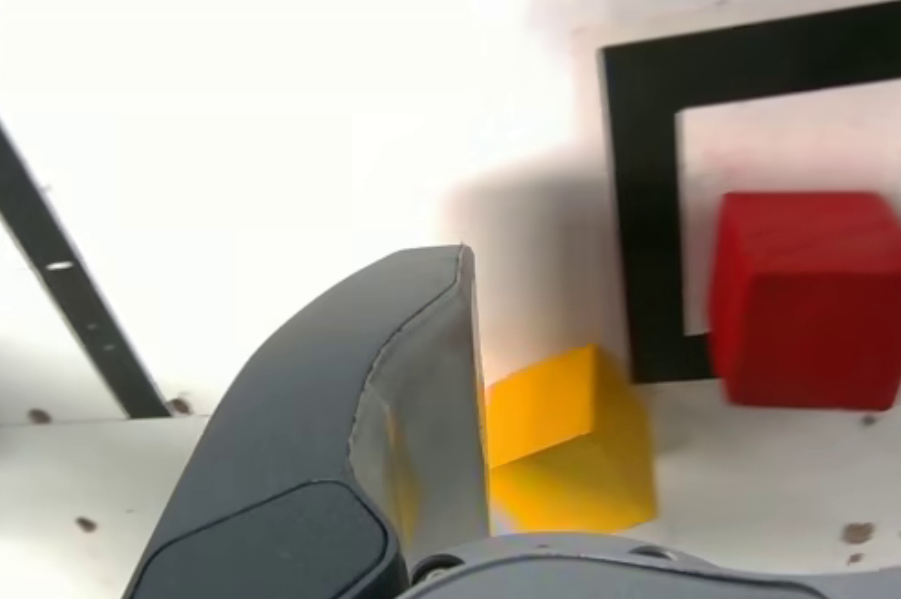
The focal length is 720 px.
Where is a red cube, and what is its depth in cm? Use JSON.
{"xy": [825, 289], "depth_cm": 15.7}
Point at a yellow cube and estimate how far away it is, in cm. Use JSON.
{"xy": [569, 441], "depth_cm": 19.3}
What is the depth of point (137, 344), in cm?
24.9
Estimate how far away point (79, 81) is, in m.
0.20
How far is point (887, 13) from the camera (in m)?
0.16
